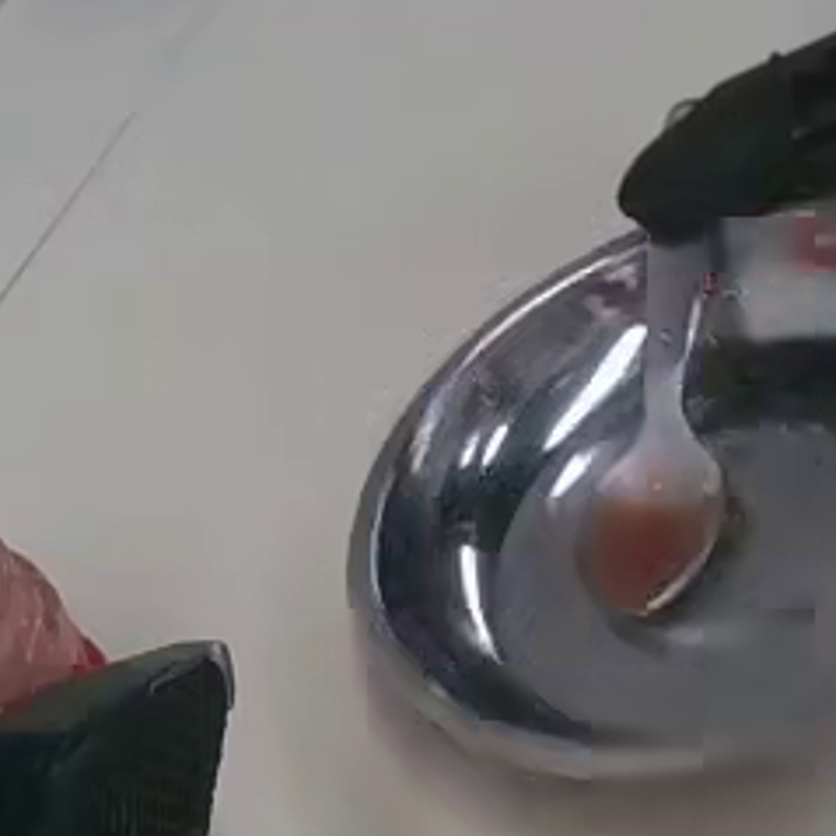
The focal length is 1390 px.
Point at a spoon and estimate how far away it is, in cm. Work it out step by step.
Pixel: (655, 508)
Opposite edges: (634, 612), (718, 236)
Span in the image = √((718 − 634)² + (612 − 236)²) = 385 px
Real span ≈ 7.9 cm
Depth = focal length × real span / span in the image = 1390 × 7.9 / 385 = 28.5 cm
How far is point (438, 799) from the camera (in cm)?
24.6
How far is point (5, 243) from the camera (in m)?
0.435
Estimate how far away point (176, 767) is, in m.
0.091
